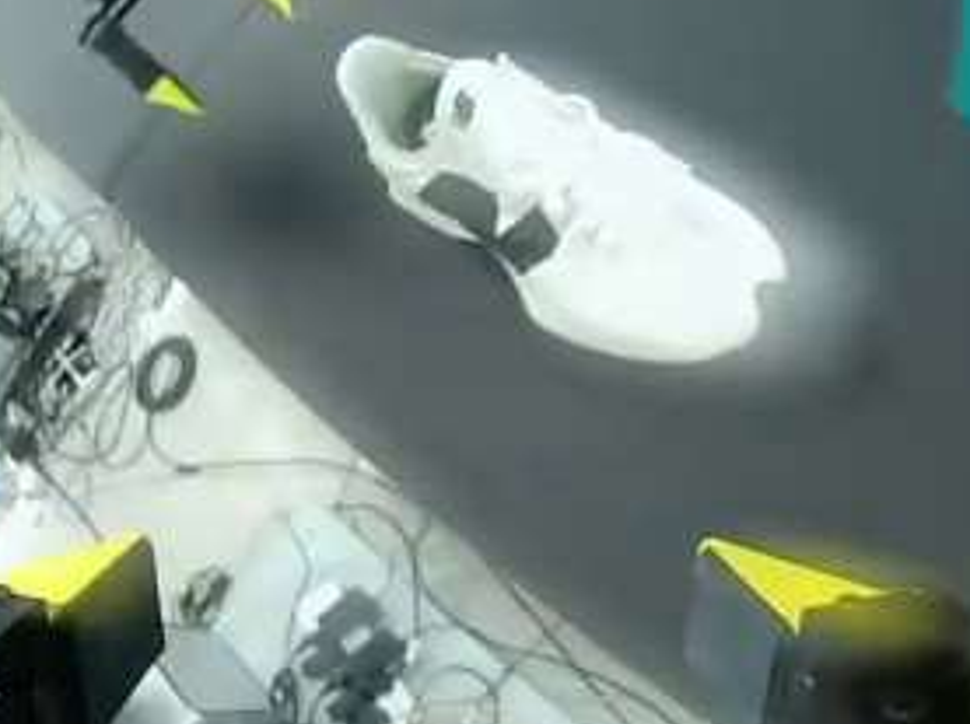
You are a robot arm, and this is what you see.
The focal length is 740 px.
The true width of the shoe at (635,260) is 9.6 cm.
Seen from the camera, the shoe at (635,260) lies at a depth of 35.0 cm.
